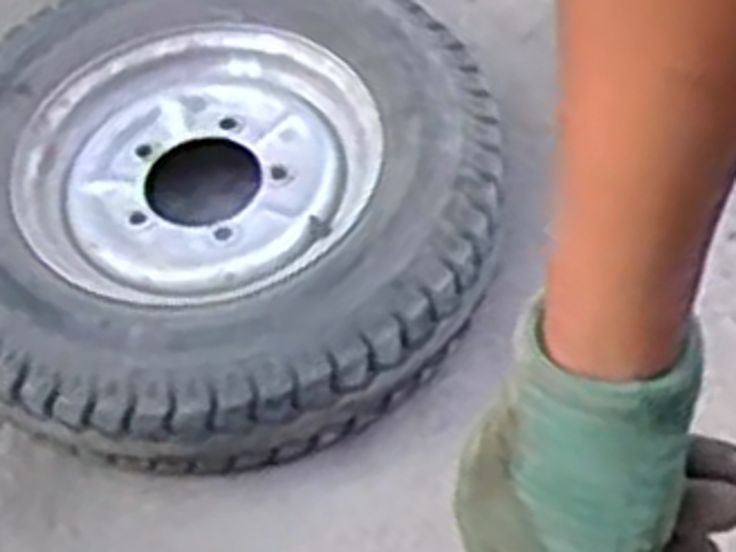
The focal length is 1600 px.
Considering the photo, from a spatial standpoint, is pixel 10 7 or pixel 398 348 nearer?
pixel 398 348

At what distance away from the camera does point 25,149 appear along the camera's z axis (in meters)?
1.451

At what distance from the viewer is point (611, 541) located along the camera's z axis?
1.634 ft

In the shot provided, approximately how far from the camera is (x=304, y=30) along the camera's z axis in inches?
59.72

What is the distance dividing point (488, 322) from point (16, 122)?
468 mm

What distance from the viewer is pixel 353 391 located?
4.243 feet

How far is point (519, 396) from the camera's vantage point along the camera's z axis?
20.22 inches

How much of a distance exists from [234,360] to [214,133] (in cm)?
31.6

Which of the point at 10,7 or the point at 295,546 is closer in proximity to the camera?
the point at 295,546

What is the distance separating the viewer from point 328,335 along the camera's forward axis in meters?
1.280

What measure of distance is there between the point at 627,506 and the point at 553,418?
0.035 metres

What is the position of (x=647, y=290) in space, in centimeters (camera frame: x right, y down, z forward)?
(8.2, 0.4, 47.4)

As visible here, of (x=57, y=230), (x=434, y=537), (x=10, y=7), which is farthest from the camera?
(x=10, y=7)

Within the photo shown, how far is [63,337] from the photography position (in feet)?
4.274

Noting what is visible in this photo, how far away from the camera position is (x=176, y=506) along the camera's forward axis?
1.326 meters

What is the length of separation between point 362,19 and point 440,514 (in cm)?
49.1

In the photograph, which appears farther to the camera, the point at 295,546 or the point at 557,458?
the point at 295,546

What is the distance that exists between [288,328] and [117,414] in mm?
152

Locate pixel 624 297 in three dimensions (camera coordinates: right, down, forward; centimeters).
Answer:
(7.5, 0.6, 47.2)

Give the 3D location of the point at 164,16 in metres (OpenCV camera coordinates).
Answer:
(-0.198, -0.252, 1.550)

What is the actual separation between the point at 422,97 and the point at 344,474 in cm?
35.3

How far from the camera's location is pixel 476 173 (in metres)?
1.385

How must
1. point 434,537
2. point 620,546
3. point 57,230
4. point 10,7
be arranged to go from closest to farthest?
point 620,546, point 434,537, point 57,230, point 10,7
